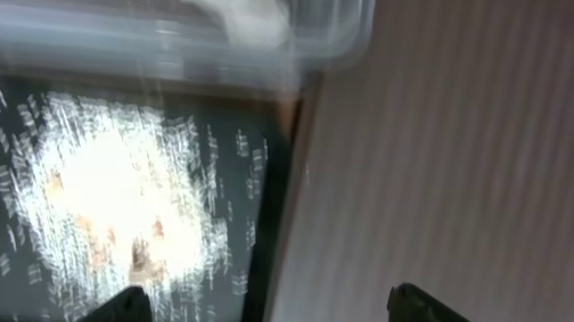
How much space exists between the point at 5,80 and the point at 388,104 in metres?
0.27

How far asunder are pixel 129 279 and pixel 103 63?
151 millimetres

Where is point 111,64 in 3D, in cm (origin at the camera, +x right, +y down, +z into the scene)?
(-11.9, -6.5, 24.5)

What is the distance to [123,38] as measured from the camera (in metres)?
0.22

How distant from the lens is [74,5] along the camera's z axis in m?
0.24

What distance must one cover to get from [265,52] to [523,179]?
234 mm

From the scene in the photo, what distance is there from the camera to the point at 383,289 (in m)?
0.29

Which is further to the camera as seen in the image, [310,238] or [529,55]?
[529,55]

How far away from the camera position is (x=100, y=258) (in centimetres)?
24.8

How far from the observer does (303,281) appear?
280 millimetres

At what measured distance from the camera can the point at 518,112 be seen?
1.015ft

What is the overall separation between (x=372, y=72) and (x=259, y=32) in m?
0.09

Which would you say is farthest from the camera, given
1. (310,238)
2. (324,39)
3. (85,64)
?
(310,238)

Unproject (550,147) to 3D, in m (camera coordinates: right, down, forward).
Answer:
(0.218, -0.011, 0.317)

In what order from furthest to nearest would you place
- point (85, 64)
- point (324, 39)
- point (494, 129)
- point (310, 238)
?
point (494, 129) → point (310, 238) → point (85, 64) → point (324, 39)

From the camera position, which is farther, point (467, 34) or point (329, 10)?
point (467, 34)

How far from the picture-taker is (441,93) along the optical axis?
295 millimetres

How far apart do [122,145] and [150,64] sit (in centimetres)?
5.9

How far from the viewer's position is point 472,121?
0.30 metres

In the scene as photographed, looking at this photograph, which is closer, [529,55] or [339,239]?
[339,239]

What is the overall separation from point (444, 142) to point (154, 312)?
256 millimetres

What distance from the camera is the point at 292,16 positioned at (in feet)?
0.86

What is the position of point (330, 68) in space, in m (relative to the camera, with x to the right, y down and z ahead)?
(0.032, -0.068, 0.276)
